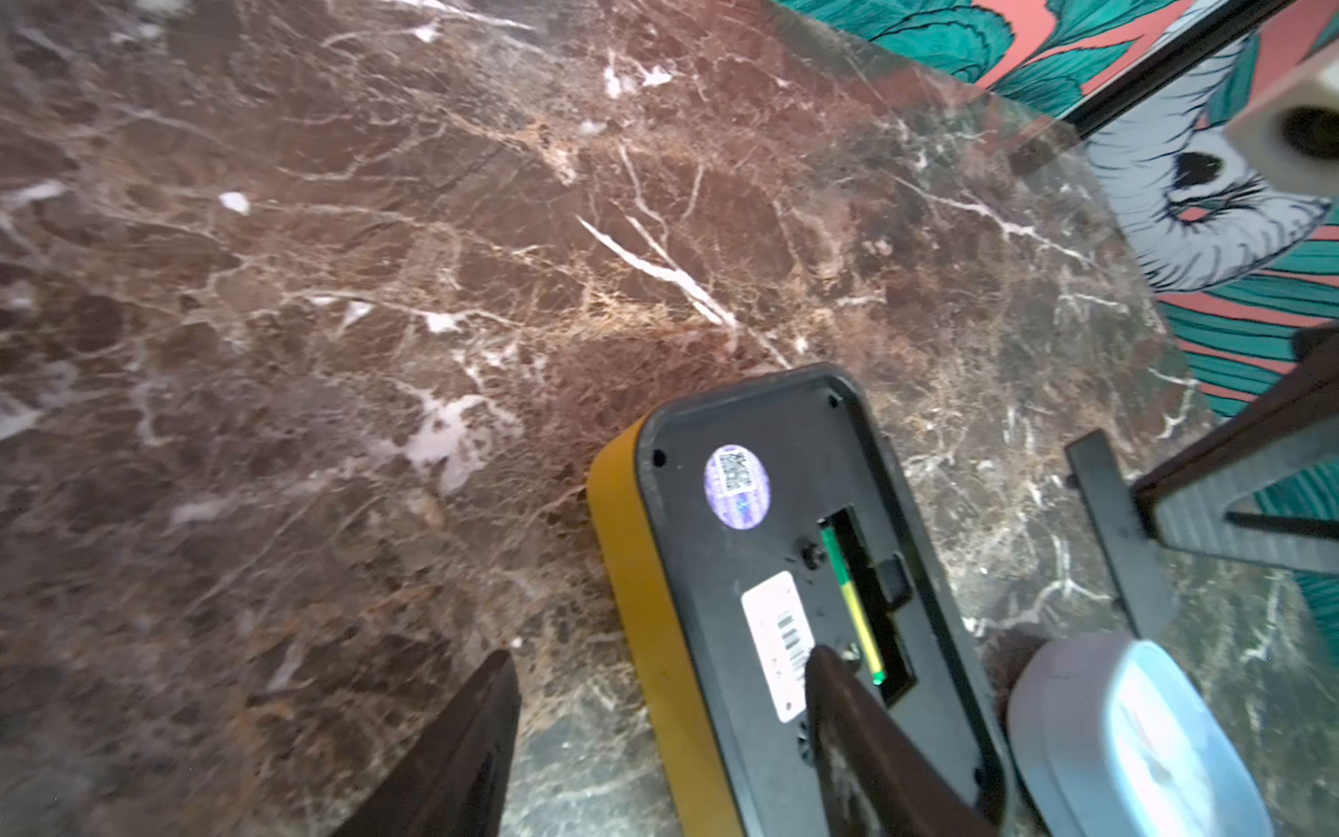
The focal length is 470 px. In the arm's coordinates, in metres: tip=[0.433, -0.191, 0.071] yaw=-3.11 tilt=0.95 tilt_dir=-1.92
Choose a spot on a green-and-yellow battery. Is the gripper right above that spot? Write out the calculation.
Green-and-yellow battery: pixel (851, 601)
Spot straight below the gripper: (574, 653)
Error right in the picture ≈ 0.078 m
Error up in the picture ≈ 0.014 m
Picture right, in the arm's axes = (cos(yaw), sin(yaw)) = (cos(-3.11), sin(-3.11)) = (-1.000, -0.032)
Picture up, in the arm's axes = (-sin(yaw), cos(yaw)) = (0.032, -1.000)
Move = error right × picture right + error up × picture up = 0.078 × (-1.000, -0.032) + 0.014 × (0.032, -1.000) = (-0.078, -0.016) m
New position = tip + move = (0.433, -0.191) + (-0.078, -0.016) = (0.355, -0.207) m
Distance to move = √((-0.078)² + (-0.016)²) = 0.080 m
Lined up (within 0.02 m)? 0.080 ≥ 0.02, so no
